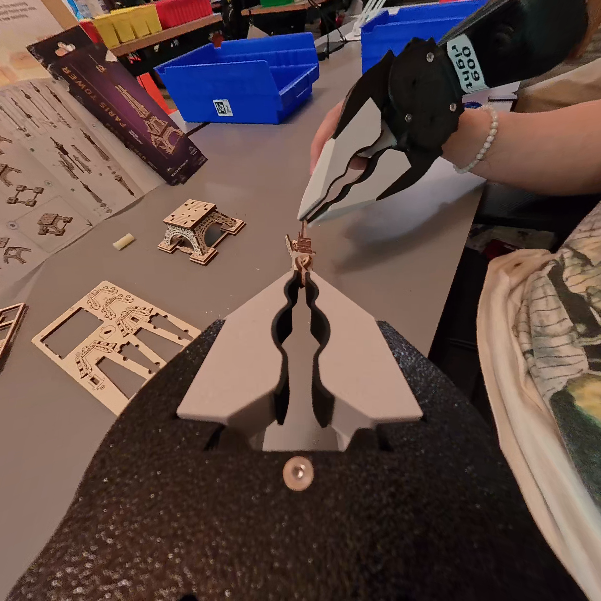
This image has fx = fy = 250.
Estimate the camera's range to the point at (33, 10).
0.338 m
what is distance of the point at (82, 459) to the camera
0.188 m
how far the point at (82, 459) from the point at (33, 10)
0.565 m
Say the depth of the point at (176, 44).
1.651 m
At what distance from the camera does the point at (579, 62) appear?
2.355 m
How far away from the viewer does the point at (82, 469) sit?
0.184 m
